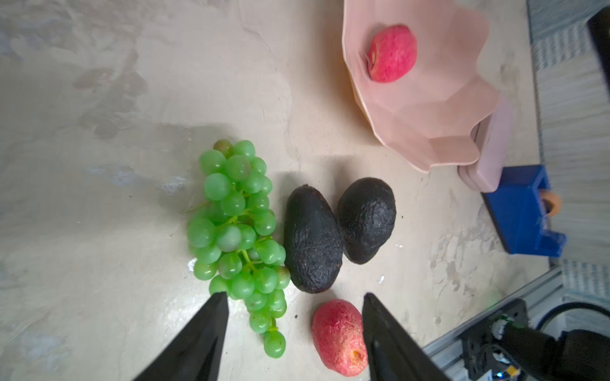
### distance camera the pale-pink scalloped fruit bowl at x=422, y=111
30 centimetres

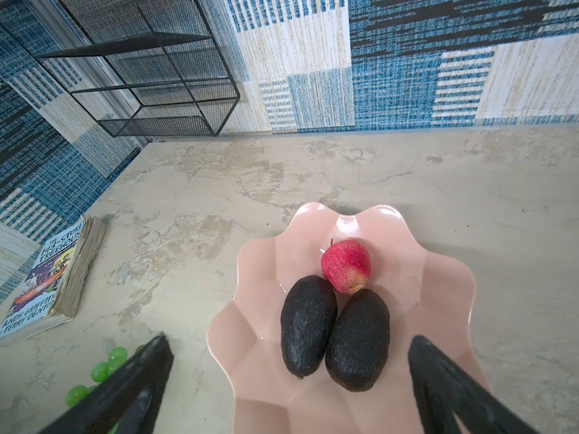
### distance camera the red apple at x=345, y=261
26 centimetres

